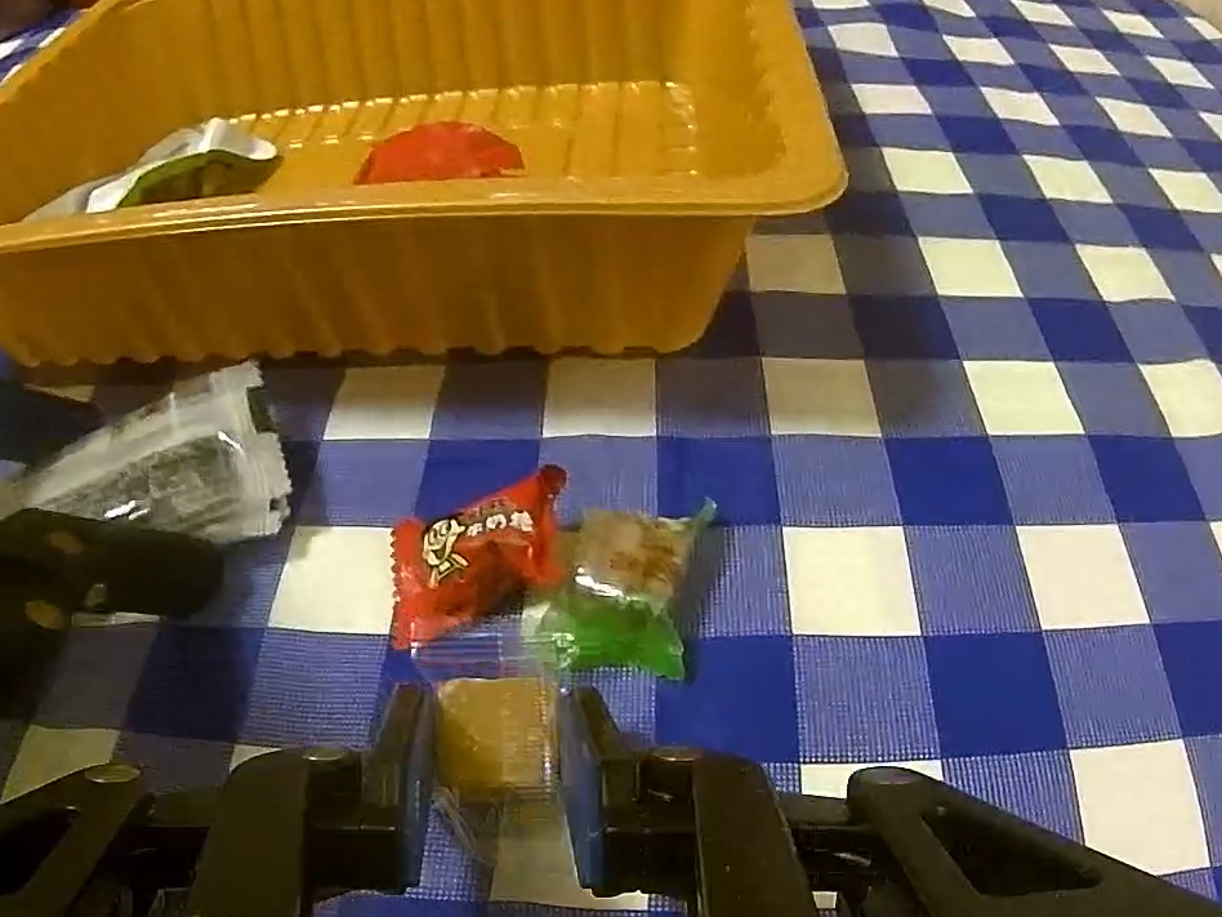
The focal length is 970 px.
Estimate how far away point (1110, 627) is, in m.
0.173
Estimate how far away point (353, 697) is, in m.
0.190
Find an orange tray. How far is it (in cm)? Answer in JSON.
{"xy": [637, 49], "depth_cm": 33.9}
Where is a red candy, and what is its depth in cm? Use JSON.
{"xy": [458, 568], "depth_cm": 19.3}
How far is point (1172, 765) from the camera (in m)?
0.150
